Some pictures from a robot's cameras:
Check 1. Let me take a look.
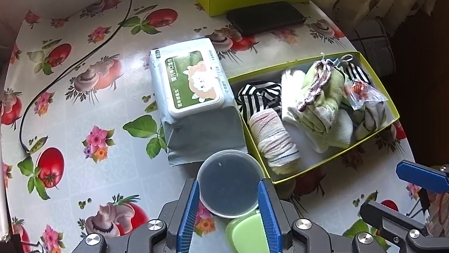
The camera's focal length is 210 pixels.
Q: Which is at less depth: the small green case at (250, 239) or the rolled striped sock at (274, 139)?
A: The small green case
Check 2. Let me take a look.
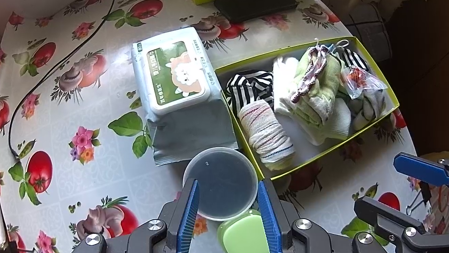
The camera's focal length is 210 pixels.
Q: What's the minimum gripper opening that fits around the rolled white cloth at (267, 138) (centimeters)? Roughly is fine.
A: 4 centimetres
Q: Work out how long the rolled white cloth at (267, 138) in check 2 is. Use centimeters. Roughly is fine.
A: 8 centimetres
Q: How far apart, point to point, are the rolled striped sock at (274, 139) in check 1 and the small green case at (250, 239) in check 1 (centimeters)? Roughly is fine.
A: 11 centimetres
